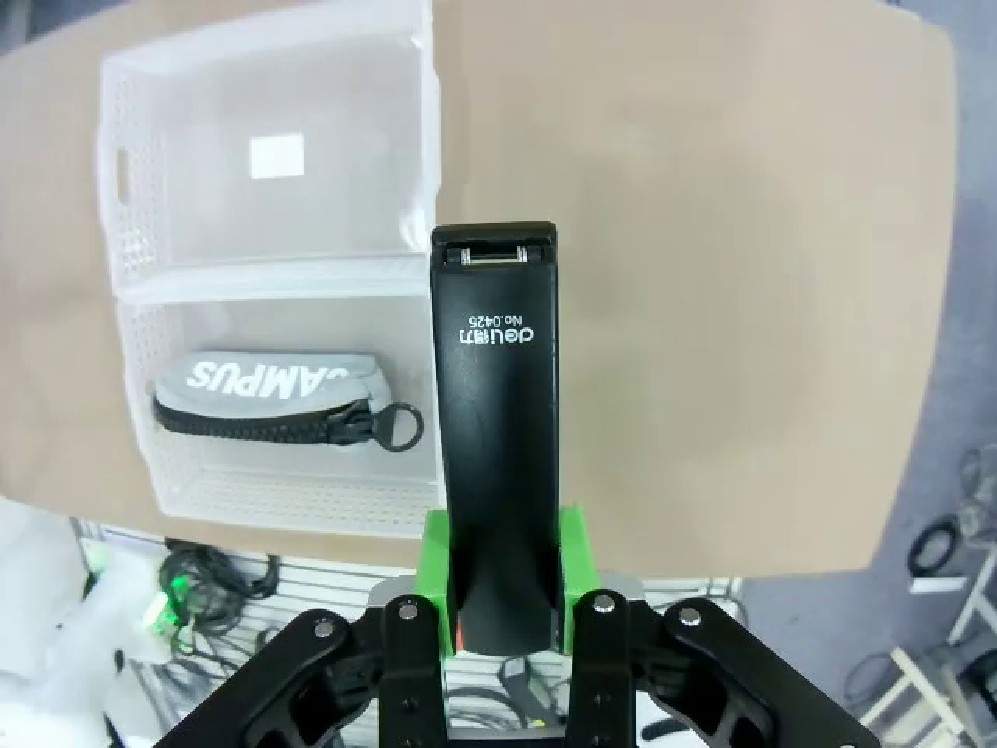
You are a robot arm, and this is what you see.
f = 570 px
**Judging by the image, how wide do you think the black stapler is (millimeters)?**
28mm

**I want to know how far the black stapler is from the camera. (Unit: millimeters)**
132mm

